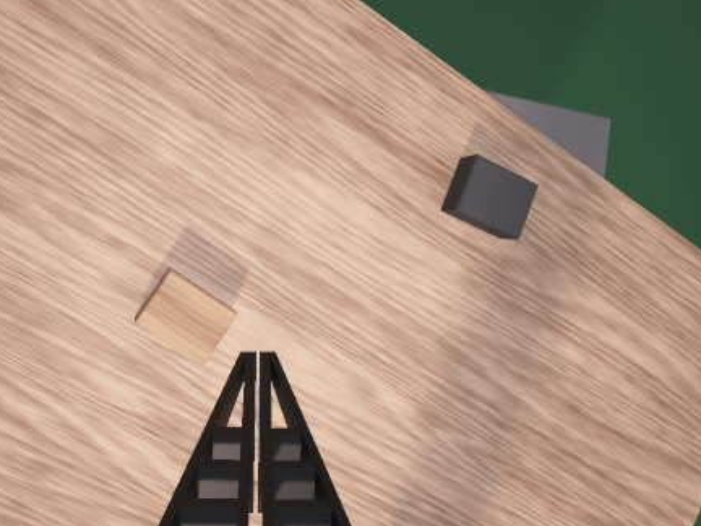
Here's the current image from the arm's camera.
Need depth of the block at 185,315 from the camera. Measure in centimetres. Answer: 31.3 centimetres
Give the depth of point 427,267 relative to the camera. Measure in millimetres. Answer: 389 millimetres
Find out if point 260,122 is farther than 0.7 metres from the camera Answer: no
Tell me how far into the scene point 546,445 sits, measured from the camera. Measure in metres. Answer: 0.426 metres
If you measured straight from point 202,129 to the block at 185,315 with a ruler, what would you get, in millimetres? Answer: 110 millimetres
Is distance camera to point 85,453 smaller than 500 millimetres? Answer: yes
